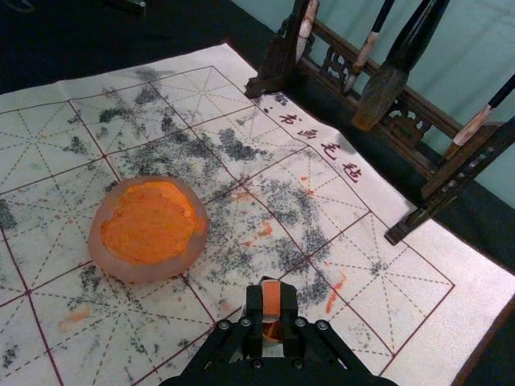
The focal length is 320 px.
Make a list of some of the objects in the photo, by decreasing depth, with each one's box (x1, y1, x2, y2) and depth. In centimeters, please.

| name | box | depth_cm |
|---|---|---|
| calligraphy brush | [295, 0, 319, 63] | 35.1 |
| white calligraphy felt mat | [0, 45, 515, 385] | 31.9 |
| wooden brush stand | [245, 0, 515, 244] | 30.6 |
| calligraphy brush | [344, 0, 395, 94] | 30.0 |
| calligraphy brush | [351, 0, 450, 130] | 28.0 |
| calligraphy brush | [440, 74, 515, 164] | 24.8 |
| round dish | [89, 176, 208, 282] | 24.5 |

